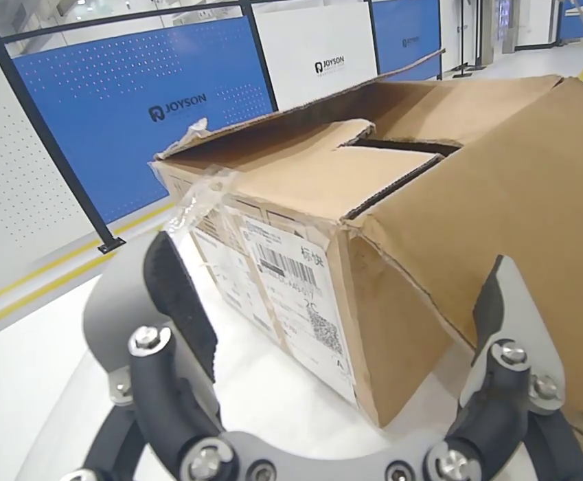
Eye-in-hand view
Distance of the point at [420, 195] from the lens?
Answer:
About 0.5 ft
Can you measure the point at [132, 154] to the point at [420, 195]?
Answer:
About 7.4 ft
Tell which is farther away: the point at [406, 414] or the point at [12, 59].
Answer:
The point at [12, 59]
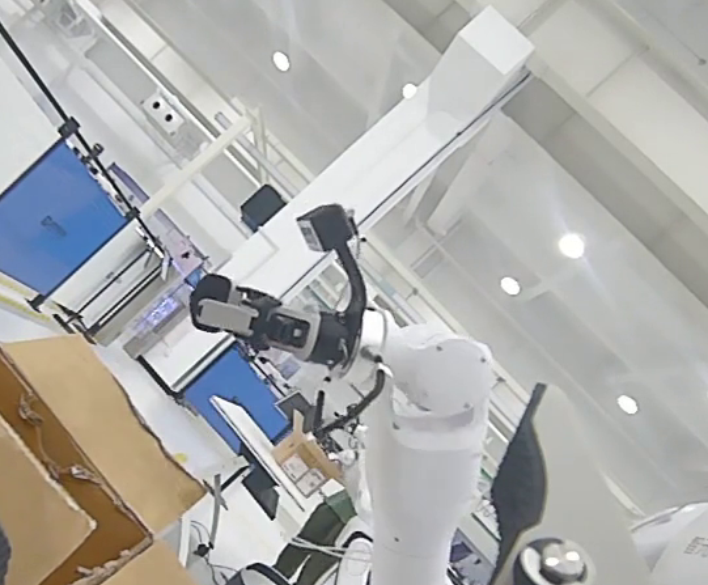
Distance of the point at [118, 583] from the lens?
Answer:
About 1.2 ft
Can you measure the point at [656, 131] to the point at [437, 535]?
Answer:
About 16.8 ft
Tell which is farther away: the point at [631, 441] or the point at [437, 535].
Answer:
The point at [631, 441]
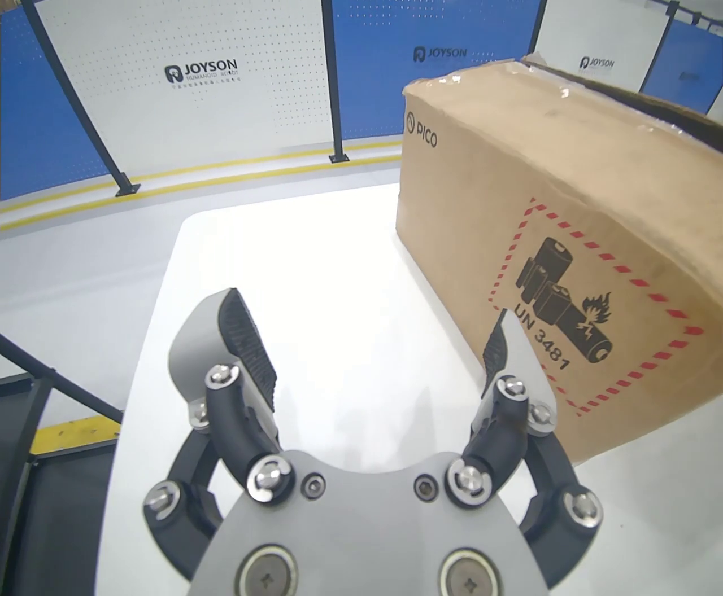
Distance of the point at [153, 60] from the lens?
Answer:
About 4.4 ft
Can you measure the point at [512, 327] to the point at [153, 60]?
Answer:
About 7.2 ft
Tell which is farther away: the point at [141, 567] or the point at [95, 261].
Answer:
The point at [95, 261]
